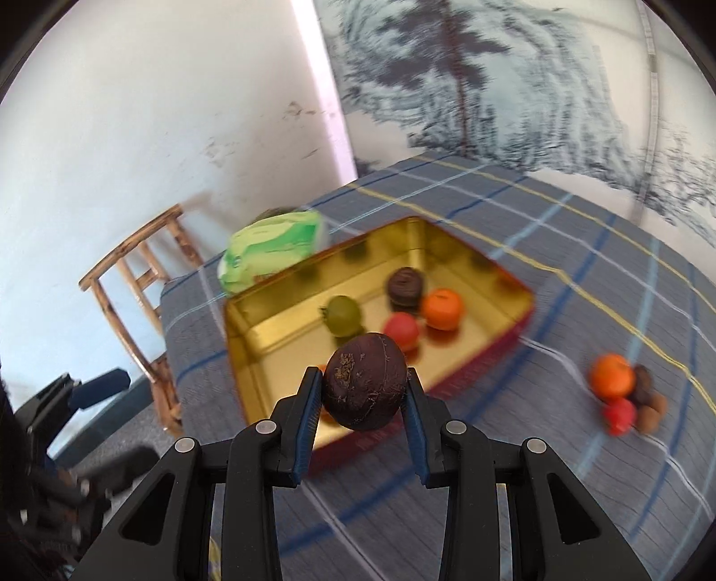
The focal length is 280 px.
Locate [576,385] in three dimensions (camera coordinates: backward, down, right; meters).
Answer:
(-0.172, 0.071, 0.185)

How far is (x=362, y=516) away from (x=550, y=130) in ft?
2.453

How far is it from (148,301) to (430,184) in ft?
2.677

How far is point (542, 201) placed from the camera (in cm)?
38.3

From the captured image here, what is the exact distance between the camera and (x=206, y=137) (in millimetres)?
687

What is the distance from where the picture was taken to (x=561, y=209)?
0.358 meters

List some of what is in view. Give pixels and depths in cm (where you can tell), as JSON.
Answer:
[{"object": "red fruit", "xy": [620, 416]}, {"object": "dark brown round fruit", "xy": [365, 387], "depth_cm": 10.1}]

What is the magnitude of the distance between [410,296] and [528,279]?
0.466 feet

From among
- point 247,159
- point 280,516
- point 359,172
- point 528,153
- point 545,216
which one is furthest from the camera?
point 359,172

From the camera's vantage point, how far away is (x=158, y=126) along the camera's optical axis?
0.555m

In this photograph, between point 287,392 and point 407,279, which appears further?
point 407,279

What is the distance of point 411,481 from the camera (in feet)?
0.520

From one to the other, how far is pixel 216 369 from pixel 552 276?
15.18 inches

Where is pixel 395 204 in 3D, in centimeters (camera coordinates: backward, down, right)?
(-43.1, -16.2, 6.1)

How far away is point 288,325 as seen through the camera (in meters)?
0.282

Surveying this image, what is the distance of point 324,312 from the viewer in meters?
0.246

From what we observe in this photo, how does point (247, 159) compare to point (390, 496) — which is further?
point (247, 159)

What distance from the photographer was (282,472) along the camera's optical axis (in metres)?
0.063
